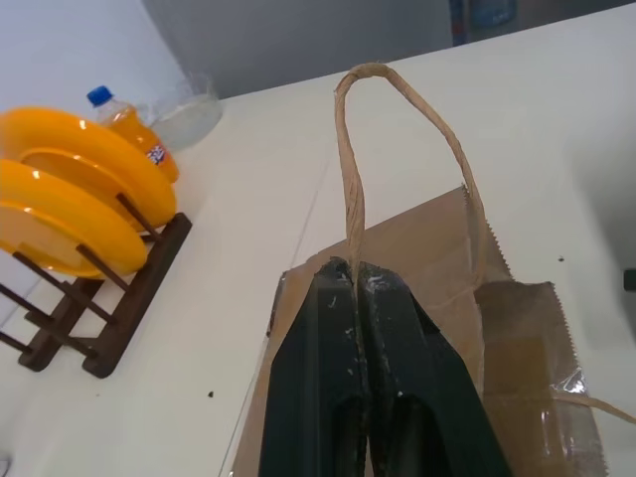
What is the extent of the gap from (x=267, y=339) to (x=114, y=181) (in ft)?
0.76

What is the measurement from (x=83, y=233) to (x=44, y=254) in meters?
0.10

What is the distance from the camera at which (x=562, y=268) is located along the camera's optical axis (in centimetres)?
28.7

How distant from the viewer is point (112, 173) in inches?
15.65

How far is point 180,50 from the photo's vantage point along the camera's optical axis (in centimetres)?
81.0

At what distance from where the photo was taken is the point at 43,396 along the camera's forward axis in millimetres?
384

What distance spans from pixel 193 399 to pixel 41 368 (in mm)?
207

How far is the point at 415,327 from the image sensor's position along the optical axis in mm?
68

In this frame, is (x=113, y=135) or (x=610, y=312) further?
(x=113, y=135)

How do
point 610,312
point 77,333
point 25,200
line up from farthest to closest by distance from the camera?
point 77,333
point 25,200
point 610,312

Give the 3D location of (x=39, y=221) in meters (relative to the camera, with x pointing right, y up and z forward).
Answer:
(-0.246, 0.016, 0.345)

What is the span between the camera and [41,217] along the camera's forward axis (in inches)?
13.39

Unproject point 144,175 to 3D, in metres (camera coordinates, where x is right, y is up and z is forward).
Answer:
(-0.177, 0.066, 0.404)

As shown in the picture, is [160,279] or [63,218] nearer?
[63,218]

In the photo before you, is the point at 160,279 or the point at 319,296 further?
the point at 160,279

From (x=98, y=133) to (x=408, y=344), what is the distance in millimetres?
396

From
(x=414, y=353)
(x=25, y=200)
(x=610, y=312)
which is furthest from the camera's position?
(x=25, y=200)

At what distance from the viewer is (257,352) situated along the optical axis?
33.3cm

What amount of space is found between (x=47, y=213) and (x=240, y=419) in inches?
9.47

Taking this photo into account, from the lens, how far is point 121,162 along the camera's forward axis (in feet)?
1.27

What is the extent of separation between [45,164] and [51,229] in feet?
0.28

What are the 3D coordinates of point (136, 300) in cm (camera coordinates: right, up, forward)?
(-19.0, -6.5, 41.3)

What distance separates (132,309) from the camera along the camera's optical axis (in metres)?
0.41
